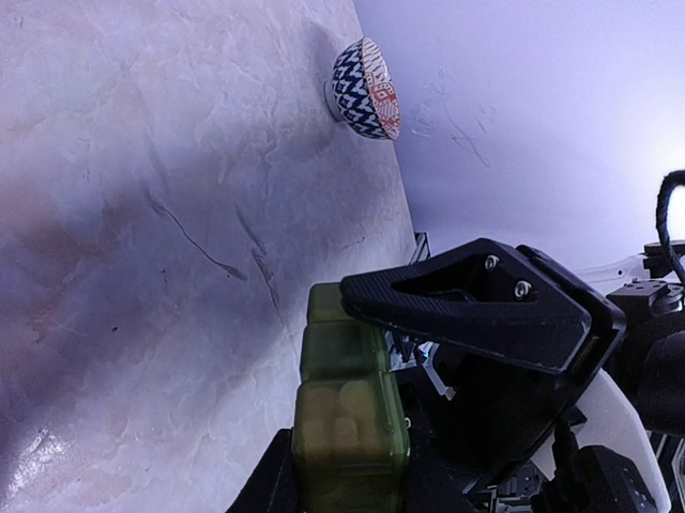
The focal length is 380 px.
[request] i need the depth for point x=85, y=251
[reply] Roughly 13 centimetres
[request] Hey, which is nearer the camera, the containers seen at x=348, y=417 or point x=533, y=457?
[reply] The containers seen at x=348, y=417
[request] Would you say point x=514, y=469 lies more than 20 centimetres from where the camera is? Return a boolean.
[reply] False
